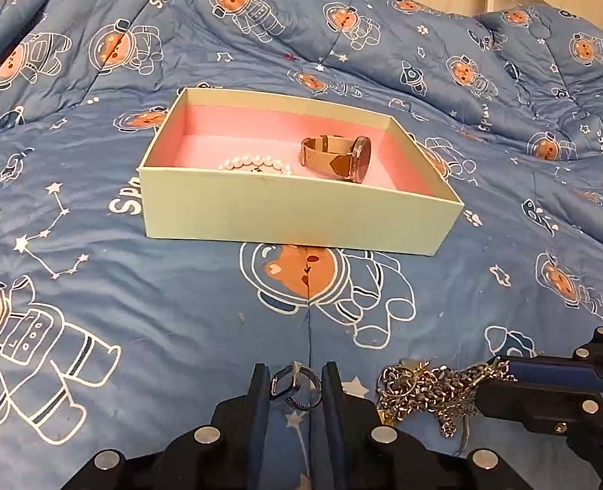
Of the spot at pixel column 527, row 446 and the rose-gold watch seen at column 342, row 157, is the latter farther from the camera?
yes
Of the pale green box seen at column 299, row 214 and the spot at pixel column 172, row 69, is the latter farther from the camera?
yes
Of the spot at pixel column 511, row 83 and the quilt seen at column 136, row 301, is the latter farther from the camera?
no
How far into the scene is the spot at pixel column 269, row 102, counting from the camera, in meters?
roughly 0.282 m
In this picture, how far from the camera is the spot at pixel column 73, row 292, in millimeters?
roughly 141 mm
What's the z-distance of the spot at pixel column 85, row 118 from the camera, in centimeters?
roughly 29.1 cm
